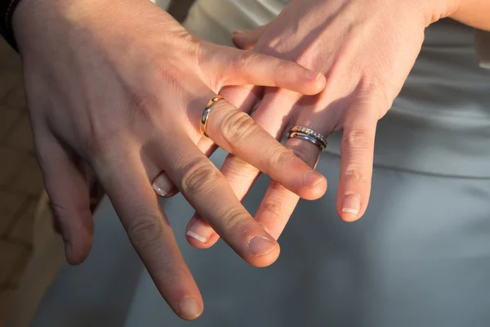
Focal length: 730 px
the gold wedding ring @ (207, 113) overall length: 2.1 cm
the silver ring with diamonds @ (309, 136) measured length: 1.9 cm
